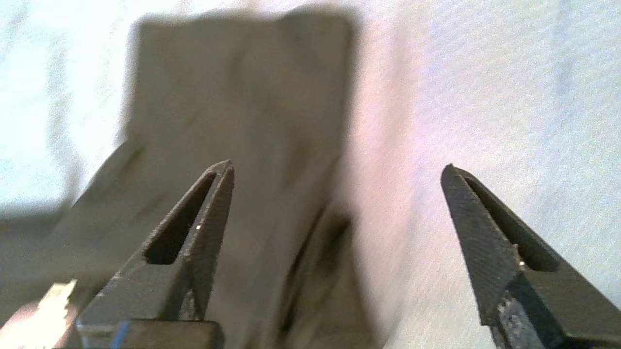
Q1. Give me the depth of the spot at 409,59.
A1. roughly 0.209 metres

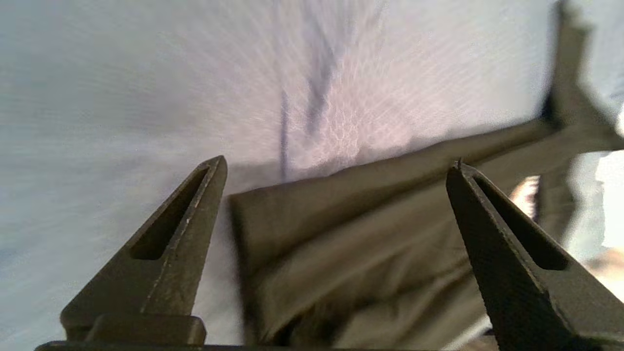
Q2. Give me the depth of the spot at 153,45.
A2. roughly 0.134 metres

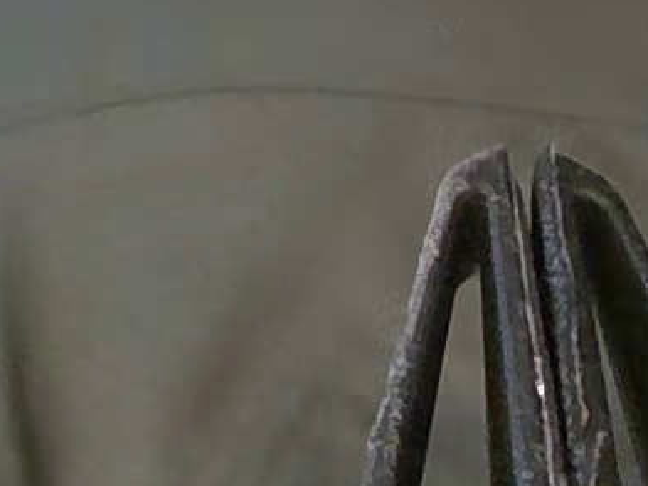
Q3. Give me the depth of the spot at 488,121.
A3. roughly 0.167 metres

